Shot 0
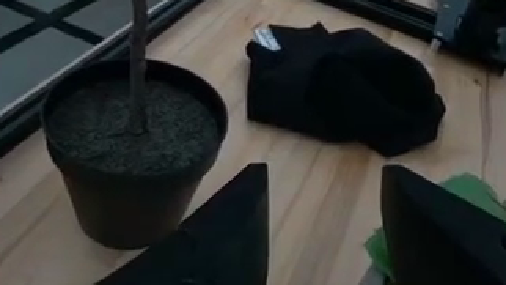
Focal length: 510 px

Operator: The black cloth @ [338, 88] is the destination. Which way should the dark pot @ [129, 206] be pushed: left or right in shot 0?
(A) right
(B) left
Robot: (A)
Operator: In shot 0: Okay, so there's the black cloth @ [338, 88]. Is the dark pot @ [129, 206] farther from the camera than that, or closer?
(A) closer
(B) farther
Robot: (A)
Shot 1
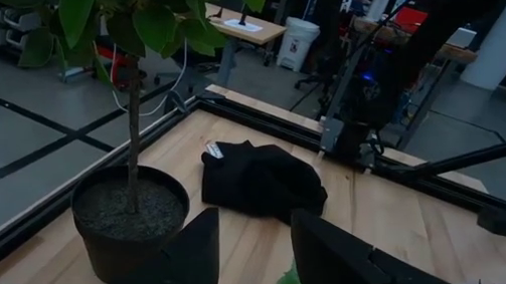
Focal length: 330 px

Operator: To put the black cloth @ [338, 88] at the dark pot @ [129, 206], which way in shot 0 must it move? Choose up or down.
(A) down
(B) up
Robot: (A)
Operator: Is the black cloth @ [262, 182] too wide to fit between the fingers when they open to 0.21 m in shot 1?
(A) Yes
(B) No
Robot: (B)
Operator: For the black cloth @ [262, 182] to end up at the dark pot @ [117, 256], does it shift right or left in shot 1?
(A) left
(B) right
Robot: (A)
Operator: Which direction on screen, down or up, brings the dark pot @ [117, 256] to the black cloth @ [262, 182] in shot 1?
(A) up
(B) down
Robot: (A)
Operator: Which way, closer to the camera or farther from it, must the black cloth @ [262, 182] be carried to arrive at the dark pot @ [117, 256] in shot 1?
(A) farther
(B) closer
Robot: (B)
